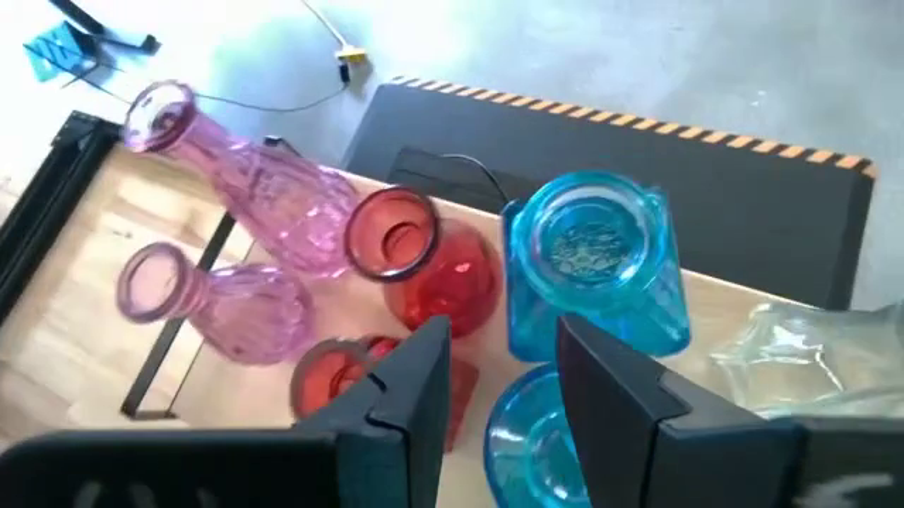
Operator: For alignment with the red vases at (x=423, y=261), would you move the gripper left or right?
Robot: For the red vases at (x=423, y=261), it's left.
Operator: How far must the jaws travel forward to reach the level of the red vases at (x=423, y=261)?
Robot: 7.5 centimeters or so.
